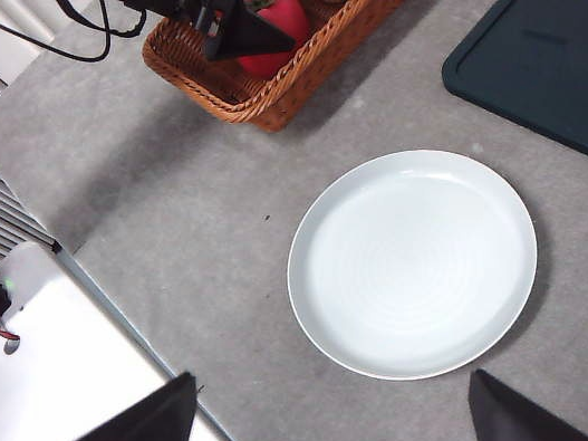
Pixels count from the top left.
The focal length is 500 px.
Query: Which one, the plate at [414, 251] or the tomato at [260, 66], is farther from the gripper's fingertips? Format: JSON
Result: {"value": "tomato"}
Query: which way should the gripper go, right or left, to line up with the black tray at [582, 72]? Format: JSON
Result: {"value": "right"}
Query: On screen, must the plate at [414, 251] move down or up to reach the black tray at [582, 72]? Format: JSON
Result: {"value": "up"}
